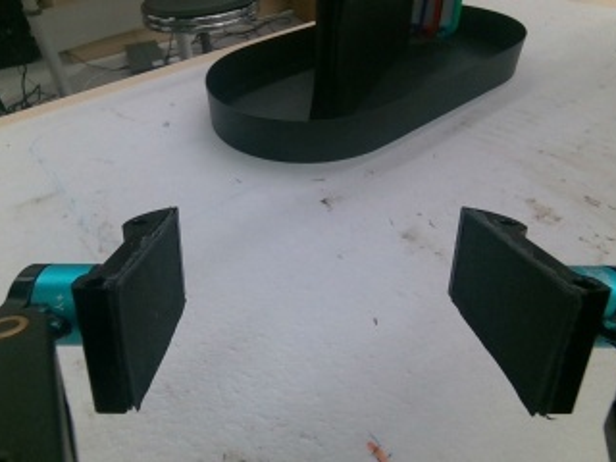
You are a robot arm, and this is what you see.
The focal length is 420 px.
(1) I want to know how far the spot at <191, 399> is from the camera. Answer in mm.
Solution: 157 mm
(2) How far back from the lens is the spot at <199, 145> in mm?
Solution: 294 mm
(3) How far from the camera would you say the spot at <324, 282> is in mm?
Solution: 199 mm
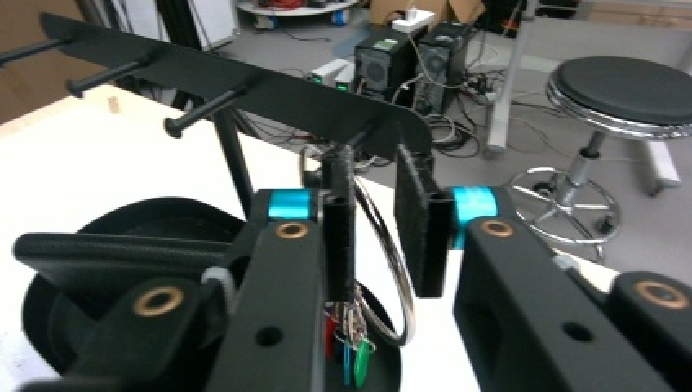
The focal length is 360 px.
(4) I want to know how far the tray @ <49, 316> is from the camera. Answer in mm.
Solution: 271 mm
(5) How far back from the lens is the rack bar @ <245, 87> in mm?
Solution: 160 mm
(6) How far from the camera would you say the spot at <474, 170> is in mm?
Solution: 1409 mm
